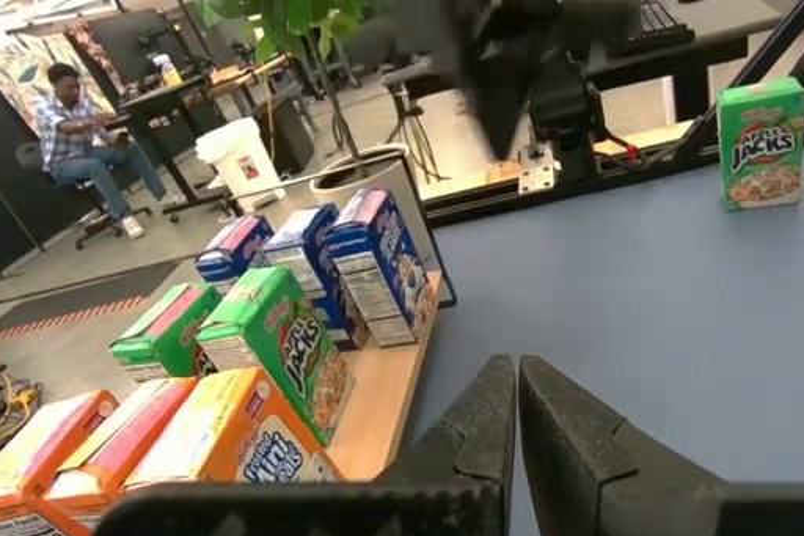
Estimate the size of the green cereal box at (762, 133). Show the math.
Physical size: about 12.4 cm
Edge pixels: (760, 84), (767, 204)
Apparent size = sqrt((767 - 760)^2 + (204 - 84)^2) = 120 px
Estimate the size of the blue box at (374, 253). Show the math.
Physical size: about 13.0 cm
Edge pixels: (350, 201), (414, 340)
Apparent size = sqrt((414 - 350)^2 + (340 - 201)^2) = 153 px
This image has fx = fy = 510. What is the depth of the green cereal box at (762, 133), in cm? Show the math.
Distance = focal length * physical size / apparent size = 510 * 12.4 / 120 = 52.7 cm
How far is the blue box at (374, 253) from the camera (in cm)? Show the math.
Distance = focal length * physical size / apparent size = 510 * 13.0 / 153 = 43.3 cm
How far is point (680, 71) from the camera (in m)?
0.956
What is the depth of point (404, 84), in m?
1.100
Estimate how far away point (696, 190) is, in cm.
61.2
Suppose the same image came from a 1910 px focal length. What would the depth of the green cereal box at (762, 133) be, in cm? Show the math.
Distance = focal length * physical size / apparent size = 1910 * 12.4 / 120 = 197.4 cm
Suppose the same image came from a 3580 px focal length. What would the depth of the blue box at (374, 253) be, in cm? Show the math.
Distance = focal length * physical size / apparent size = 3580 * 13.0 / 153 = 304.2 cm
